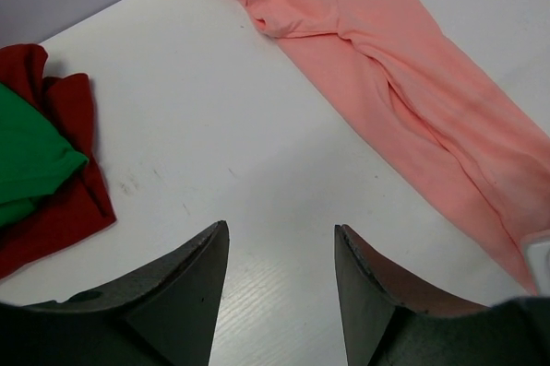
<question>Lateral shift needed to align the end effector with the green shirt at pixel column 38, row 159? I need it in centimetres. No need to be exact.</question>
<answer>26 cm left.</answer>
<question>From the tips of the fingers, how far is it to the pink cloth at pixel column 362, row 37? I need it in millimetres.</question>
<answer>roughly 378 mm</answer>
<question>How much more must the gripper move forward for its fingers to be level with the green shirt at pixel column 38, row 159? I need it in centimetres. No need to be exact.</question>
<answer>It's 17 cm.</answer>
